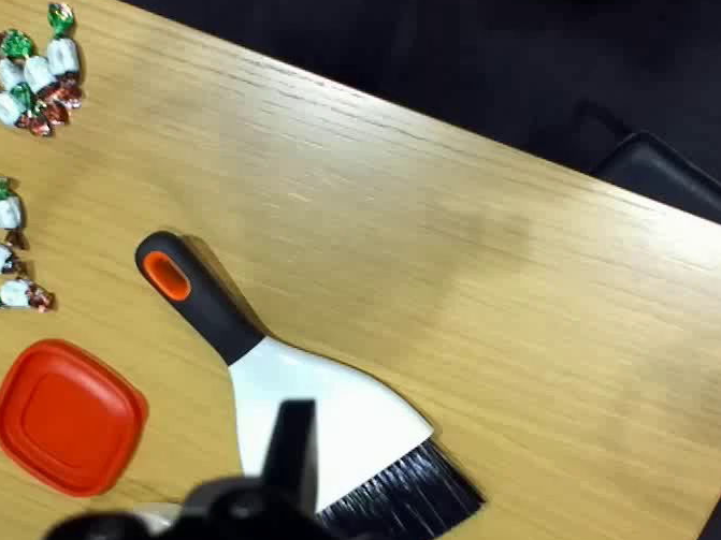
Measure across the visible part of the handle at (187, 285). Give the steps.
Actual span ≈ 10.2 cm
Endpoints: (146, 239), (246, 352)
Span in pixels = √((246 - 146)² + (352 - 239)²) = 151 px
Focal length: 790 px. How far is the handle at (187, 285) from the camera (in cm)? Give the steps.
Depth = focal length × actual span / span in pixels = 790 × 10.2 / 151 = 53.4 cm
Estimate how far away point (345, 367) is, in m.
0.553
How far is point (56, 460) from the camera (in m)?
0.625
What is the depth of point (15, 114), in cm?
55.4
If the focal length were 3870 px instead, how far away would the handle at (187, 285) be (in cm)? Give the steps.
Depth = focal length × actual span / span in pixels = 3870 × 10.2 / 151 = 261.4 cm
